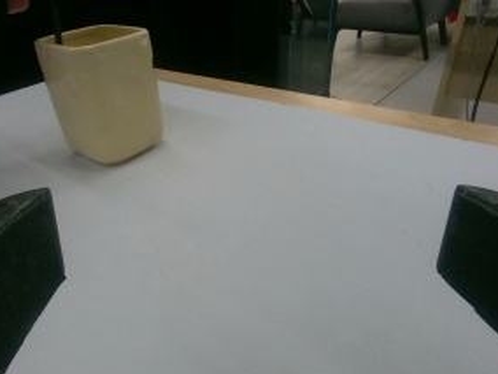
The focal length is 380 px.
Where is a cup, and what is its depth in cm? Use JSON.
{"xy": [97, 65], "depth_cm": 31.3}
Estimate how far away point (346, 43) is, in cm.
363.6
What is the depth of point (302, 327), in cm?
20.6
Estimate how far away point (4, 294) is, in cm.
6.8
